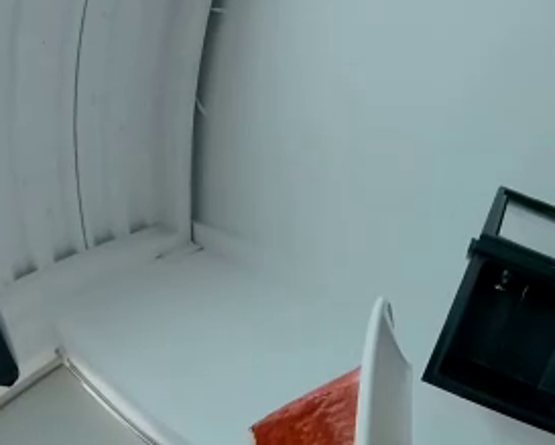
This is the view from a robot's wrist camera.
Tell me how far into the scene the spot at pixel 519,84 sits, measured from the camera.
[A] 100 cm
[B] 239 cm
[C] 154 cm
[D] 369 cm
[A]

Estimate the distance that separates the spot at pixel 155,277 and the spot at pixel 259,106.
[A] 113 cm
[B] 54 cm
[A]

Is the spot at pixel 234,289 nearer the camera than the spot at pixel 468,192, or is it the reverse?
[A] the spot at pixel 468,192
[B] the spot at pixel 234,289
[A]

I wonder if the spot at pixel 497,423 is further away from the camera than the spot at pixel 259,106.
[A] No
[B] Yes
[A]

Can you estimate how far the spot at pixel 468,192 is from the spot at pixel 497,423?
[A] 635 cm
[B] 103 cm
[C] 189 cm
[D] 346 cm
[B]

So how far away from us is the spot at pixel 192,141 in this picture?
[A] 956 cm
[B] 452 cm
[C] 214 cm
[D] 2023 cm
[C]

Could you check if the spot at pixel 155,277 is closer to the camera than 100 cm?
[A] Yes
[B] No
[B]

